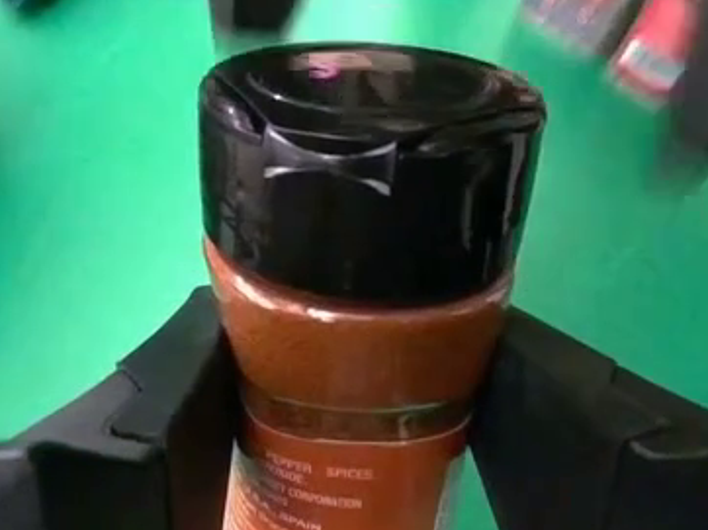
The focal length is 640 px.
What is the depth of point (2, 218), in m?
0.34
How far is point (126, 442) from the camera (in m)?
0.06
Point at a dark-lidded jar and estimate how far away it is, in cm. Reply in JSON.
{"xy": [370, 137], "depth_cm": 6.5}
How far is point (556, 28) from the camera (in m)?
0.38
